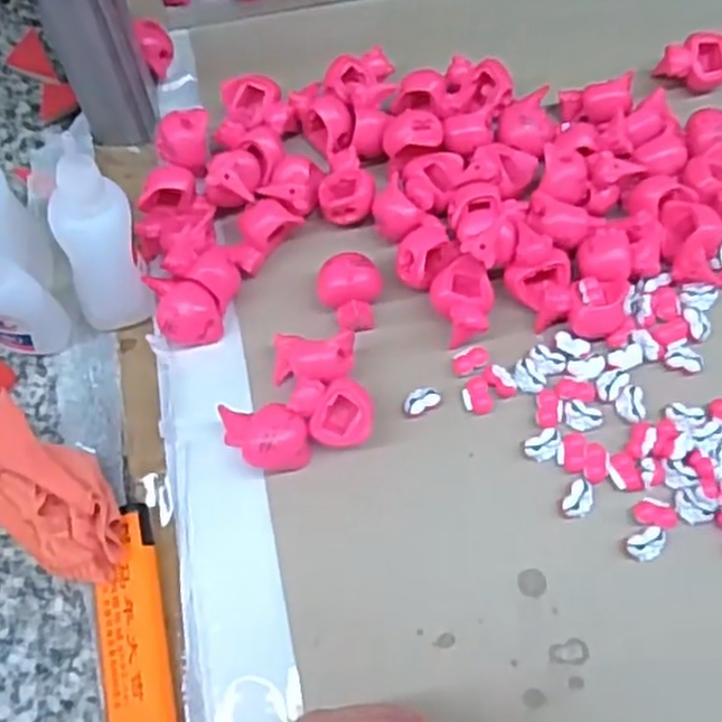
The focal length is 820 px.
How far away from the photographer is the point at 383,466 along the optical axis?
12.46 inches

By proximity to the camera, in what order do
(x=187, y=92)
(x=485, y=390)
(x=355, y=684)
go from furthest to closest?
(x=187, y=92) → (x=485, y=390) → (x=355, y=684)

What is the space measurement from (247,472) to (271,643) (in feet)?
0.207

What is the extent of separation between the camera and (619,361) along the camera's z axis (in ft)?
1.059

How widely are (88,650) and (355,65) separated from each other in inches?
10.56

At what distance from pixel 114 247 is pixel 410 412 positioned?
0.426ft

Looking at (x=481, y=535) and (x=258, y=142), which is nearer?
(x=481, y=535)

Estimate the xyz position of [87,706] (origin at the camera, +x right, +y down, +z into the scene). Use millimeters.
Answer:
(-96, 122, 289)

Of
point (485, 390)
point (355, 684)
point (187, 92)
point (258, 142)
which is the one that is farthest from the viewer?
point (187, 92)

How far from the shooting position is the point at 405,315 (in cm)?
34.1

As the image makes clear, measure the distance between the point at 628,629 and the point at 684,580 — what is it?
2.8 cm

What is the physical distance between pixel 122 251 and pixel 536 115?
0.616 feet

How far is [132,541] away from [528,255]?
7.27 inches

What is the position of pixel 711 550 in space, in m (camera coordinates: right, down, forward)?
(0.128, 0.069, 0.302)

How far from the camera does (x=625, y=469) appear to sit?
0.308m

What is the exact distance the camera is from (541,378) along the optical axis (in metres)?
0.322

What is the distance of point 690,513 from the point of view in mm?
304

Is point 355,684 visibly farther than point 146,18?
No

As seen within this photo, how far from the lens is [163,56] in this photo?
39.0 cm

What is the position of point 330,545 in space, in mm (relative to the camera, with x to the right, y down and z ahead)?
(-11, 69, 306)

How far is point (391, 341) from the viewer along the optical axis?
33.6cm

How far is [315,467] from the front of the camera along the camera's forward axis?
1.039ft
